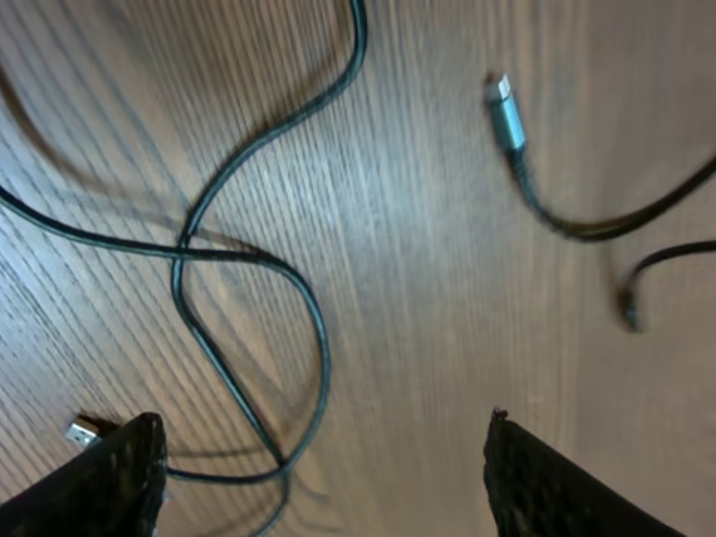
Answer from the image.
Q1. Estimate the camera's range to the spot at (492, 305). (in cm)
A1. 25.5

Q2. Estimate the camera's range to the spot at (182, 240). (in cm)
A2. 19.7

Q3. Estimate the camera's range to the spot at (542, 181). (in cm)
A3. 22.5

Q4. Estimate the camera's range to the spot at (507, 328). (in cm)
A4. 26.6

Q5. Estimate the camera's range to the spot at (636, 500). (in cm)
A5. 38.8

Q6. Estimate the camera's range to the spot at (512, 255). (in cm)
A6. 24.2

